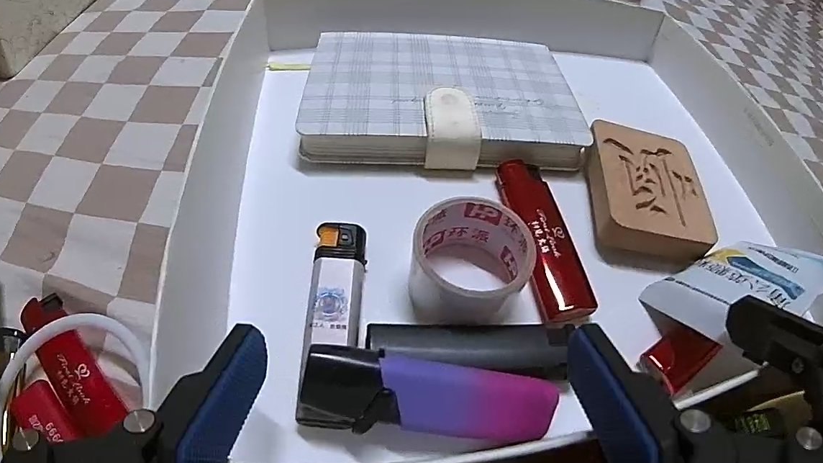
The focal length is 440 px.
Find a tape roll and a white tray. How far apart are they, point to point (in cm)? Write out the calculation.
Tape roll: pixel (479, 227), depth ~ 17.1 cm
White tray: pixel (239, 256), depth ~ 17.7 cm
Difference in the image plane ~ 10.1 cm
Depth difference = 17.7 - 17.1 = 0.6 cm
Straight-line distance = sqrt(difference in the image plane**2 + depth difference**2) = sqrt(10.1**2 + 0.6**2) = 10.1 cm
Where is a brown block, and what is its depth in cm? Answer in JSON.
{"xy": [651, 207], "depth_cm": 18.4}
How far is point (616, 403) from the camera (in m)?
0.08
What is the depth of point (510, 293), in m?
0.14
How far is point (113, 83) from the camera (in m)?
0.24
